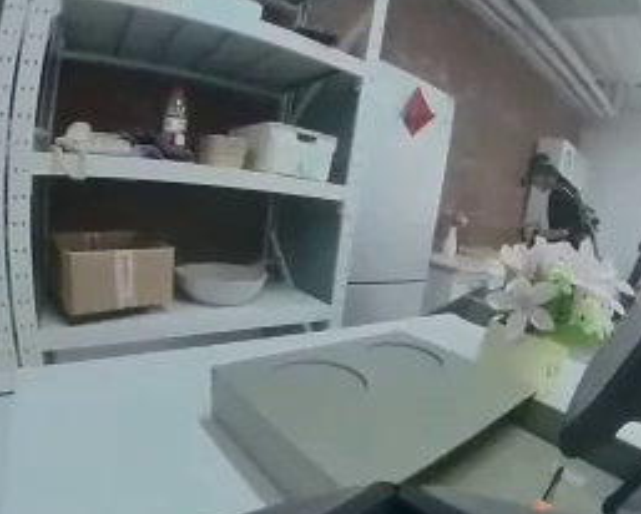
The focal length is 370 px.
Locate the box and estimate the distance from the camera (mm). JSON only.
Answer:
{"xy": [352, 392], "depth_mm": 280}

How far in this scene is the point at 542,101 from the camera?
3.143 m

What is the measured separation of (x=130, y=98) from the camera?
1.383m

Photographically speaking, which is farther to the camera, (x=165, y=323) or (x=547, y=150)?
(x=547, y=150)

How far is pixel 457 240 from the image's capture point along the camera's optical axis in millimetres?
2711

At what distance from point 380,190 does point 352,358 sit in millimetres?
1170

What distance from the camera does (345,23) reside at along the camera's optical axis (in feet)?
6.148

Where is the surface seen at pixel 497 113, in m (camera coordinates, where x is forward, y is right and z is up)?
(2.742, 1.373, 1.186)

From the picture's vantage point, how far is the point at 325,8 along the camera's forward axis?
5.884 feet

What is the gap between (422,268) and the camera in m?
1.661

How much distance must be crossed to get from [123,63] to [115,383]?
1.397 meters

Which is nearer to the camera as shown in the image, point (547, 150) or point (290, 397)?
point (290, 397)

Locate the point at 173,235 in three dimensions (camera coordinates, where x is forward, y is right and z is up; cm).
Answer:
(158.8, -62.4, 9.6)

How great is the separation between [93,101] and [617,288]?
1649 millimetres

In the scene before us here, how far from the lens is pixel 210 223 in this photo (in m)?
1.667

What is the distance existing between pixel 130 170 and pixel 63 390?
2.312 feet

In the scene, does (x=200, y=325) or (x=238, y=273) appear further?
(x=238, y=273)

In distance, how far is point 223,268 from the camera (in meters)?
1.408
